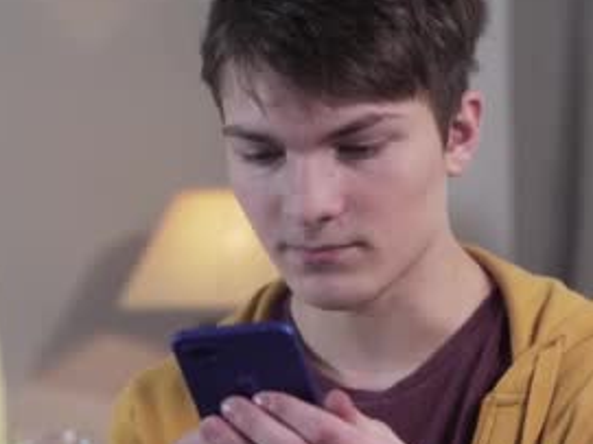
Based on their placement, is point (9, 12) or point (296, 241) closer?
point (296, 241)

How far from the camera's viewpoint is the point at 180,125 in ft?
6.69

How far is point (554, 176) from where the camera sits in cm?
191

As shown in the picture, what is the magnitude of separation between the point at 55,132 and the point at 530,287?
1.10 m

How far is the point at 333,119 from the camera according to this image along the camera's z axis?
0.89 meters

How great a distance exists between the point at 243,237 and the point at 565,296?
1.11 m

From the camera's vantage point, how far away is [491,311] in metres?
1.02

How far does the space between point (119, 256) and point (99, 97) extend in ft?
0.74

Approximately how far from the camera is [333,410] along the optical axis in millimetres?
796

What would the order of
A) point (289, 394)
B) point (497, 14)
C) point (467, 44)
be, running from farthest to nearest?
1. point (497, 14)
2. point (467, 44)
3. point (289, 394)

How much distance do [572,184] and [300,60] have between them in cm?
109

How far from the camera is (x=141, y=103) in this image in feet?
6.65

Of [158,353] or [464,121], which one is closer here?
[464,121]

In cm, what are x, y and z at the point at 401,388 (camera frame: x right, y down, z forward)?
(7, 11, 97)

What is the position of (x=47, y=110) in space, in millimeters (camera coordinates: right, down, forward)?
(-341, -153, 1984)

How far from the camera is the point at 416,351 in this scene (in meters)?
0.99

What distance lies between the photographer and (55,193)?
200cm

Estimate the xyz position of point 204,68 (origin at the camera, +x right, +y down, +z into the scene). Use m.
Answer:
(-0.06, -0.10, 0.96)

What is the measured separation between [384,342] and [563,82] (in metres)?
0.98

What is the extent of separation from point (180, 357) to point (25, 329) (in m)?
1.22

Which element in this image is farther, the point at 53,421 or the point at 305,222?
the point at 53,421

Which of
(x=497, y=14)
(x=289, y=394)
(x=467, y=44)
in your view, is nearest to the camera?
(x=289, y=394)

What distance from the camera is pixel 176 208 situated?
207 cm
